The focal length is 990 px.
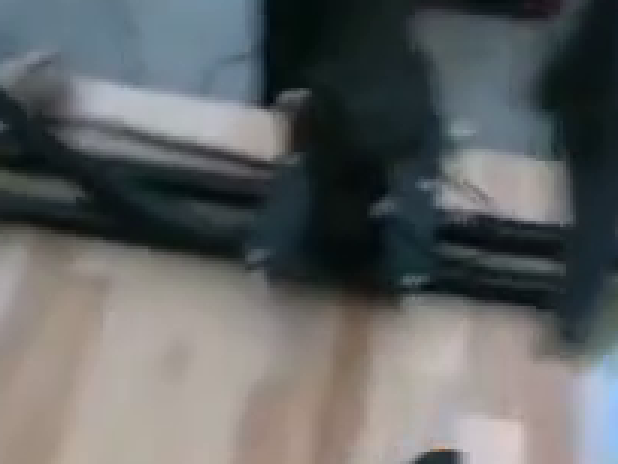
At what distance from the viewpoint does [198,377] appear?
2.115 ft

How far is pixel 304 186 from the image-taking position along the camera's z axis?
2.416 feet

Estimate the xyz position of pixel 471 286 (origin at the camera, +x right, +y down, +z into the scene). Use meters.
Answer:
(0.116, 0.038, 0.700)

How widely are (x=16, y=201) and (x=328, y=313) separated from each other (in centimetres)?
22.5

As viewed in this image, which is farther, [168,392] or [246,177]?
[246,177]

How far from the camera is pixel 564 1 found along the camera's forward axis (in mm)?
212

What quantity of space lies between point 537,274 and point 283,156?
0.224 meters

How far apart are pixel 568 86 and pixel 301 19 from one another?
0.834m

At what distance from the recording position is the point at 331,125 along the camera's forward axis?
2.055 ft

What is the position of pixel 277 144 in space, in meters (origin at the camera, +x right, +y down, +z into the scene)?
(-0.020, -0.068, 0.817)

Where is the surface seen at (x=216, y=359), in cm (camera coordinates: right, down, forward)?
(-5.5, 8.2, 65.6)

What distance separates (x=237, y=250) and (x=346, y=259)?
75 mm

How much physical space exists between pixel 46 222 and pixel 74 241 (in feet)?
0.073

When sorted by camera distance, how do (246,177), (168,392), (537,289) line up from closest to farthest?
1. (168,392)
2. (537,289)
3. (246,177)

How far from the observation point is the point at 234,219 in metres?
0.731

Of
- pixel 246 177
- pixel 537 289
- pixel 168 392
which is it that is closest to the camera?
pixel 168 392

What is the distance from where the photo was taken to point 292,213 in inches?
28.13

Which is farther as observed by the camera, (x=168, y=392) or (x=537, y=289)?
(x=537, y=289)

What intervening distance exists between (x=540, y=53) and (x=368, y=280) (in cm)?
49.8

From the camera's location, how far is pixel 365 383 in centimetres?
64.2

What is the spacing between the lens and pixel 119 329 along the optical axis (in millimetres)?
672

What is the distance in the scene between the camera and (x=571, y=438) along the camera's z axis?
0.608 m
